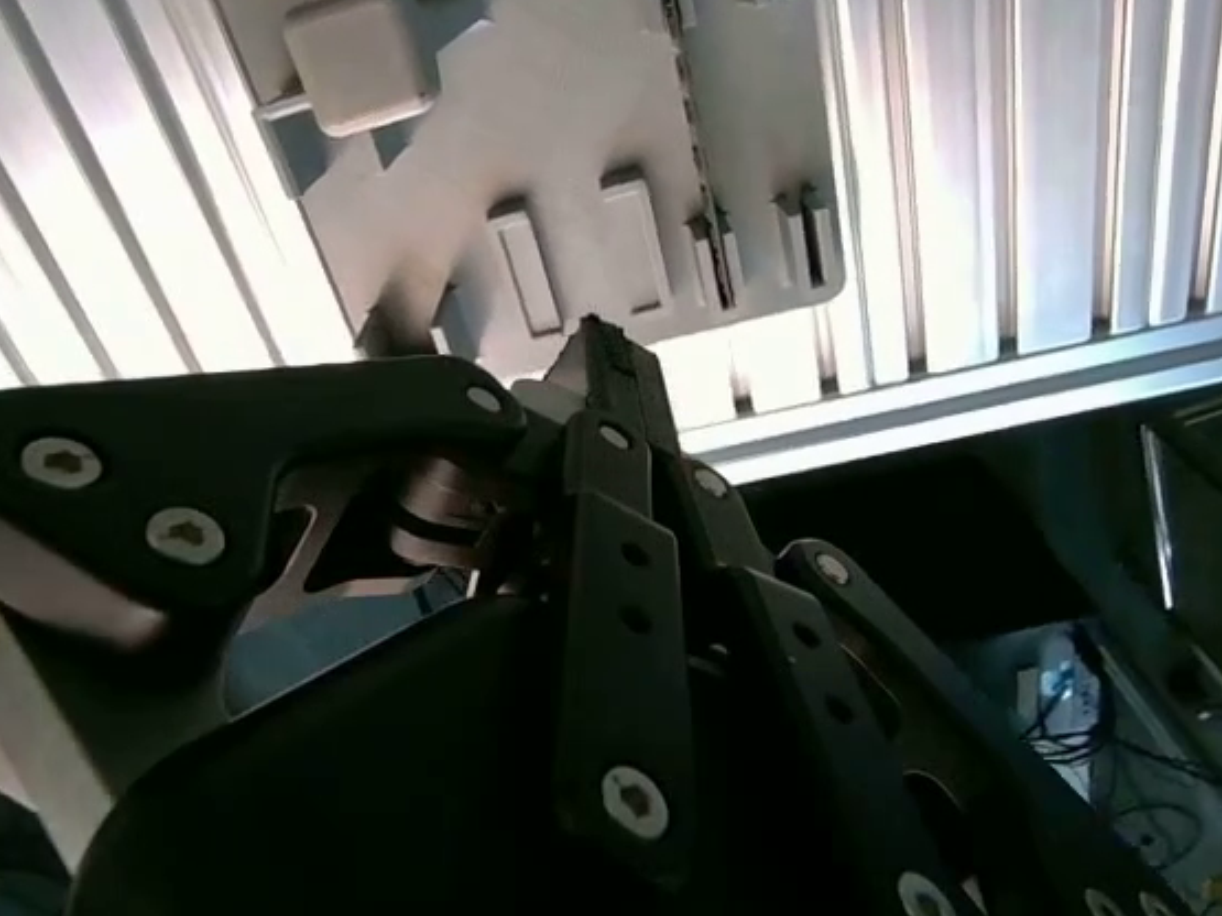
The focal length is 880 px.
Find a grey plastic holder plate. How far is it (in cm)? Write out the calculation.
Position in the image: (518, 210)
Edges: (269, 144), (828, 144)
Span in pixels = 828 - 269 = 559 px
Physical span ~ 21.0 cm
Depth = focal length * physical span / span in pixels = 880 * 21.0 / 559 = 33.1 cm
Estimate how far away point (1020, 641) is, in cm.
113.1
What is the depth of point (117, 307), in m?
0.38
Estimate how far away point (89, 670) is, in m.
0.07
